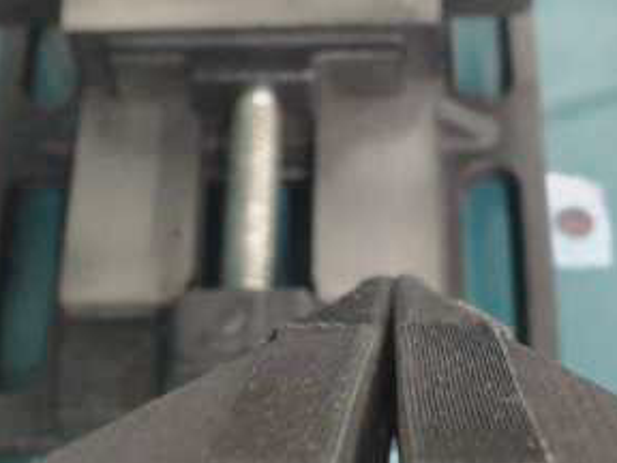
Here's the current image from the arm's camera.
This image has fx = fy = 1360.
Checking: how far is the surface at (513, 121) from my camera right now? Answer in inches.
15.4 inches.
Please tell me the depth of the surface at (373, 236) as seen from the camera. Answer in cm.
35.5 centimetres.
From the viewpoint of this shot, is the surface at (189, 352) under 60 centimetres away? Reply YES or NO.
YES.
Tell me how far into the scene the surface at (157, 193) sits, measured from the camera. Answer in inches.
14.4 inches.
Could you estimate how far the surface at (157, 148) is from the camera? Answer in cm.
37.3 centimetres.
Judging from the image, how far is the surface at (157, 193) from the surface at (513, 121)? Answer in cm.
10.5 centimetres.
